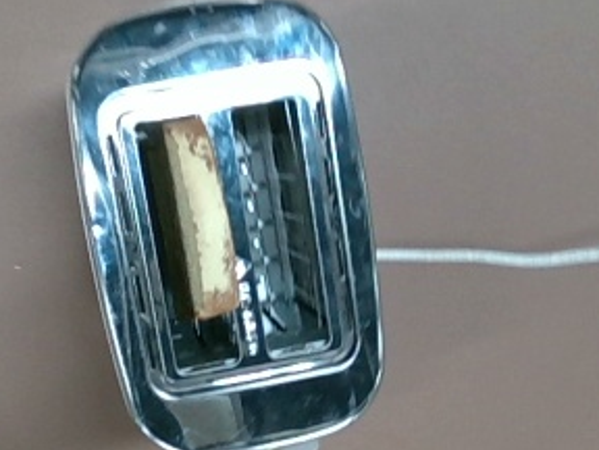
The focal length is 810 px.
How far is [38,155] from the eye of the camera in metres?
0.579

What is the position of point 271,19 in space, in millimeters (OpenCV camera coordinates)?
(-15, -106, 429)

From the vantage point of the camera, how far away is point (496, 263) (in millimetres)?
653

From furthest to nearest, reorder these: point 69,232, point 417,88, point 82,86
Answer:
point 417,88
point 69,232
point 82,86

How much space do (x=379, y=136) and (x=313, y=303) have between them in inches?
7.66

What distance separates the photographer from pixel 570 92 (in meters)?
0.656

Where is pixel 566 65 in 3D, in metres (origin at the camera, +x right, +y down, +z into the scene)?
(0.206, -0.122, 0.653)

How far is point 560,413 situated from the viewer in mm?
674

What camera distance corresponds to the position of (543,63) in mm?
649

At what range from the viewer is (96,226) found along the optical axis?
0.421 m

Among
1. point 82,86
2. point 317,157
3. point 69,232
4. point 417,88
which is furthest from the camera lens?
point 417,88

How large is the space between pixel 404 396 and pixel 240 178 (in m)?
0.292

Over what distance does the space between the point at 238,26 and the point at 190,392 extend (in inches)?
7.74

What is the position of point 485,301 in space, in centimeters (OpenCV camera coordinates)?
(14.8, 6.2, 65.4)

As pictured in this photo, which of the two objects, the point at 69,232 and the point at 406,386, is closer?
the point at 69,232

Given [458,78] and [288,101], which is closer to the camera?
[288,101]

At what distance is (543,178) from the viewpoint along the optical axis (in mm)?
656

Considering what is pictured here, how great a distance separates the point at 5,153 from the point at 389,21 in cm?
30.1

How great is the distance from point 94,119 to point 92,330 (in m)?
0.229

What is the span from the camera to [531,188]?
65.5 cm

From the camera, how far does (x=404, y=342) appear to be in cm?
64.3

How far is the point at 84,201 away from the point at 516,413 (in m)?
0.417
